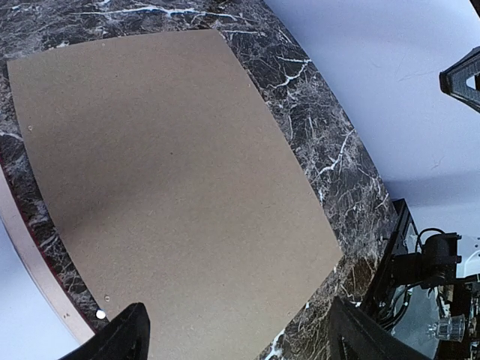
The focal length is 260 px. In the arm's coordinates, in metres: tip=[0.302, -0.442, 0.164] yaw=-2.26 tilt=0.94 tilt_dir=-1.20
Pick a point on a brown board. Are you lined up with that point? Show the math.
Brown board: at (185, 210)
Spot straight below the gripper: (148, 291)
Gap right in the image ~ 0.034 m
Gap up in the image ~ 0.080 m
Image right, in the arm's axes = (cos(yaw), sin(yaw)) = (cos(-2.26), sin(-2.26)) = (-0.636, -0.772)
Image up, in the arm's axes = (-sin(yaw), cos(yaw)) = (0.772, -0.636)
Move = gap right * image right + gap up * image up = 0.034 * (-0.636, -0.772) + 0.080 * (0.772, -0.636) = (0.040, -0.077) m
New position = tip + move = (0.302, -0.442) + (0.040, -0.077) = (0.342, -0.519) m
Distance to move = sqrt(0.040**2 + (-0.077)**2) = 0.087 m
Lined up (within 0.02 m)? 0.087 >= 0.02, so no
